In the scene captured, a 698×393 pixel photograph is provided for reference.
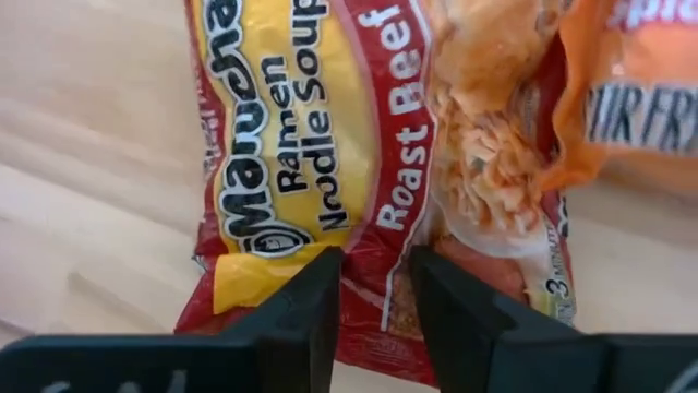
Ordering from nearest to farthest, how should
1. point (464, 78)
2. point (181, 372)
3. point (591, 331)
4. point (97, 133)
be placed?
point (181, 372) → point (464, 78) → point (591, 331) → point (97, 133)

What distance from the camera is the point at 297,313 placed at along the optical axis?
2.52 inches

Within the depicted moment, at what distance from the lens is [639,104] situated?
7.8 cm

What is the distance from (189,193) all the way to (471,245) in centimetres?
10.0

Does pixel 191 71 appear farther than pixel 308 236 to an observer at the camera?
Yes

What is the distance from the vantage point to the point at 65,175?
0.138 metres

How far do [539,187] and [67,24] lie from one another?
178 mm

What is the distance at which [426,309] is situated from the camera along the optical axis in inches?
3.59

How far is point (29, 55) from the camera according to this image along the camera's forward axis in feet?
0.461

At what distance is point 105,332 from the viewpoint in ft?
0.445

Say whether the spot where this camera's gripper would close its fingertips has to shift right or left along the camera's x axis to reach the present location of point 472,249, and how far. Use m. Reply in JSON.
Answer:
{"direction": "right", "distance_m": 0.022}

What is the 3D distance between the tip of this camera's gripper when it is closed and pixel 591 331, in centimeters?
7.2

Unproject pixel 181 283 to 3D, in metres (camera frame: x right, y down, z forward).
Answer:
(-0.061, 0.031, 0.131)

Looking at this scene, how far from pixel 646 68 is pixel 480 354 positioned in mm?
72

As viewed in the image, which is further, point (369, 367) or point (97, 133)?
point (97, 133)

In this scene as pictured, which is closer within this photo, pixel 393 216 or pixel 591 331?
pixel 393 216

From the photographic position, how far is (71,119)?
138 millimetres

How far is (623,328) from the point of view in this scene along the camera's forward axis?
0.364ft

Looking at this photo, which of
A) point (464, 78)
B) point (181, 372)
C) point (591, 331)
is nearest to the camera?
point (181, 372)

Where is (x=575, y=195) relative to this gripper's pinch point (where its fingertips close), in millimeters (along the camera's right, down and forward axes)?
(63, -20, 3)

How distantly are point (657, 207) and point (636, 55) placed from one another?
5.7cm

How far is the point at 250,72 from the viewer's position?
9.1 cm

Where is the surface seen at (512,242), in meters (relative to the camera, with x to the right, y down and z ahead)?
(0.041, 0.011, 0.086)

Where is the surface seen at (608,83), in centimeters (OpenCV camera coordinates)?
(6.0, -2.6, 8.0)

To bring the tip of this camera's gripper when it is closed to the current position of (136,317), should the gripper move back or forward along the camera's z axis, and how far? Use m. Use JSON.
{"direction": "forward", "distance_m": 0.025}

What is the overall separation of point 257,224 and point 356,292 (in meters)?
0.033

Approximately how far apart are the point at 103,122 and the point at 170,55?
0.123 ft
